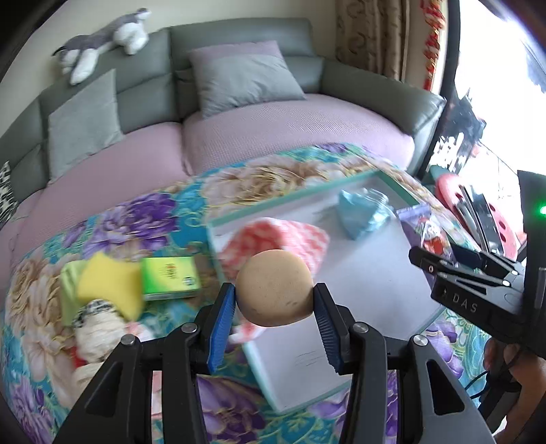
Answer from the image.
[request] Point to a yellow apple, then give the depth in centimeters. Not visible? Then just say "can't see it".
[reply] can't see it
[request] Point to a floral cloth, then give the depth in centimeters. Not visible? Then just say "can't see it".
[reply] x=143, y=219, 30.5 cm
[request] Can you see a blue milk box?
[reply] no
